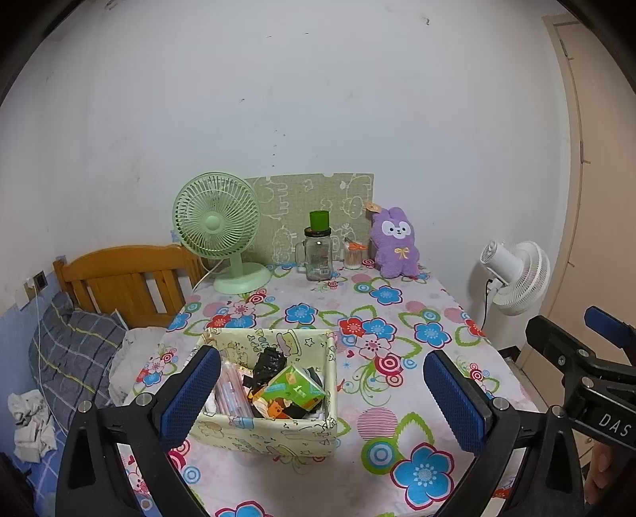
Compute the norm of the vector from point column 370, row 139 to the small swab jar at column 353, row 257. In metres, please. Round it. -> around 0.37 m
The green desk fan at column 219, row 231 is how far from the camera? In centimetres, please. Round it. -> around 51 cm
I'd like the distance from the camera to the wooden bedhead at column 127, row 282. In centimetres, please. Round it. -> around 75 cm
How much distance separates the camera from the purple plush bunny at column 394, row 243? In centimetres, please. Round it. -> around 66 cm
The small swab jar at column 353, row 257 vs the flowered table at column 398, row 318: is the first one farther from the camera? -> yes
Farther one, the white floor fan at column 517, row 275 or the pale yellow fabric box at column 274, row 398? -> the white floor fan
